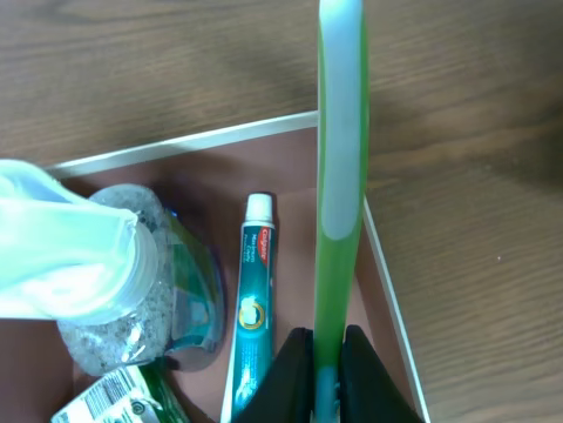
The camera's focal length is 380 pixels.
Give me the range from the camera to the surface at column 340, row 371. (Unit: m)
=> 0.071m.
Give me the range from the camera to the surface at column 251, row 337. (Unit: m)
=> 0.218m.
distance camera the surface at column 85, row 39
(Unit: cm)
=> 34.5cm.
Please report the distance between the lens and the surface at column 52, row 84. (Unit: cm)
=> 33.2cm.
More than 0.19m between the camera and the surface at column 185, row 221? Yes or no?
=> Yes.
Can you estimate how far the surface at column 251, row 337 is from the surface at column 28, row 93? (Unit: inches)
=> 10.9in.
